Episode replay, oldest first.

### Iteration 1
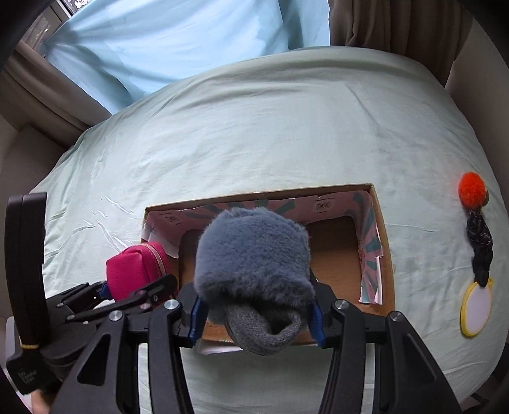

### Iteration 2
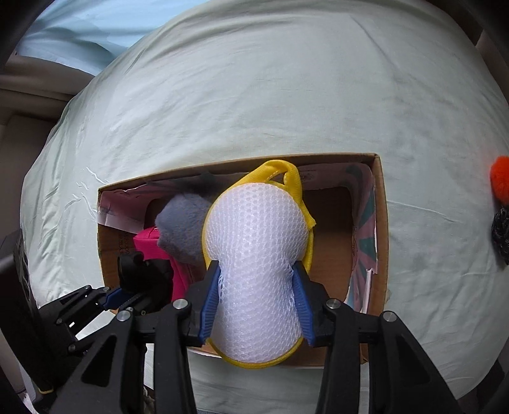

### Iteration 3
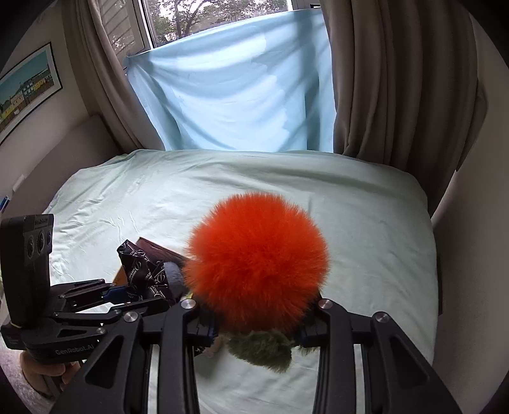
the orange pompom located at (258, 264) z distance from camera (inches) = 2.9
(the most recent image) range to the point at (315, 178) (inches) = 23.2
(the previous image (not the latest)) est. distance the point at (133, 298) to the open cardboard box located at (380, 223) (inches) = 7.5
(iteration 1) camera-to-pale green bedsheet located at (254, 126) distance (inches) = 14.4
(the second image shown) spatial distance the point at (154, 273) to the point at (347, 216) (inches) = 7.6
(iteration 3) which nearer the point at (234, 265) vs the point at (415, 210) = point at (234, 265)
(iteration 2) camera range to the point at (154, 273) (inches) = 5.6
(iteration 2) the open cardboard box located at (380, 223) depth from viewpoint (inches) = 4.2
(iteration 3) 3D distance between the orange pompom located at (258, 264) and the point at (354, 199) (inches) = 21.1
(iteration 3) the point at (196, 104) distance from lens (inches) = 35.6
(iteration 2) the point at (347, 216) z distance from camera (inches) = 7.5
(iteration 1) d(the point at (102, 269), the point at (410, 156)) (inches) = 28.1
